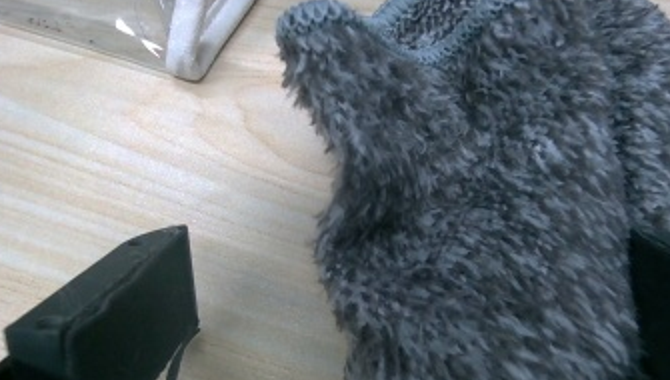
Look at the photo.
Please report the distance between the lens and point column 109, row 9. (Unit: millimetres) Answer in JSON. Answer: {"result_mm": 162}
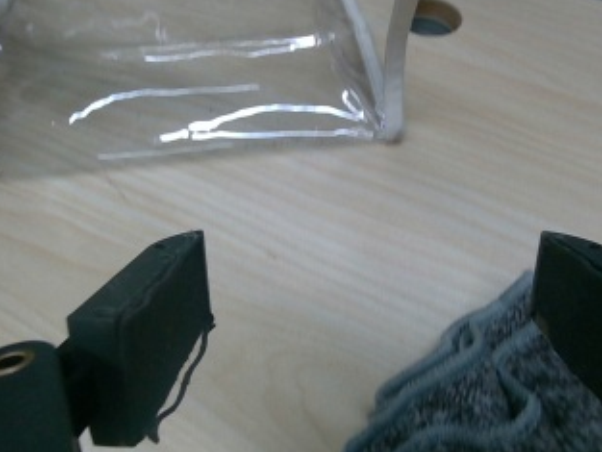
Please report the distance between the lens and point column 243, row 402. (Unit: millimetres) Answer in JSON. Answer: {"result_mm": 165}
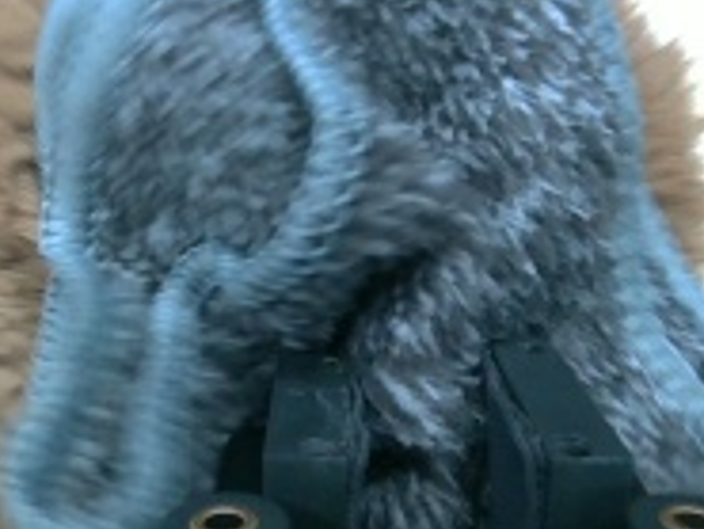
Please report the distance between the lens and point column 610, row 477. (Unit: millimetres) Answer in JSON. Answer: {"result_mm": 74}
